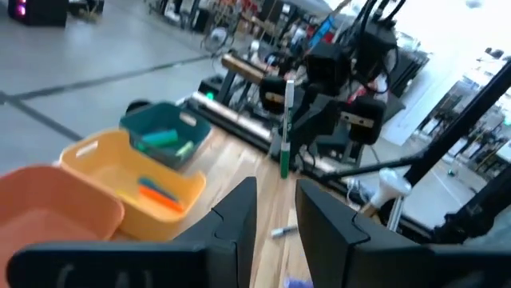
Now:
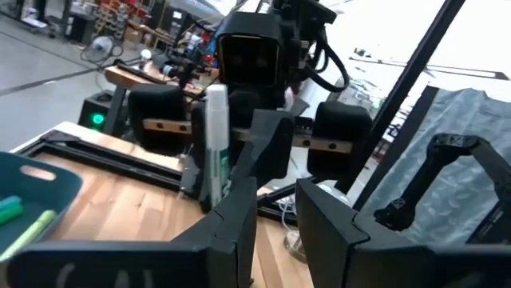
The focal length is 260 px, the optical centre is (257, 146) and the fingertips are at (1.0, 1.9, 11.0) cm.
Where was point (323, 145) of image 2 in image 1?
[356, 120]
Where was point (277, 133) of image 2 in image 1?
[326, 108]
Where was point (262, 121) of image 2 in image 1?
[319, 100]
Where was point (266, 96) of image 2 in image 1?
[328, 88]
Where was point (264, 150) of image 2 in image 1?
[316, 115]
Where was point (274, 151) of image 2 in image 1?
[323, 117]
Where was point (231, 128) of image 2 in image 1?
[306, 103]
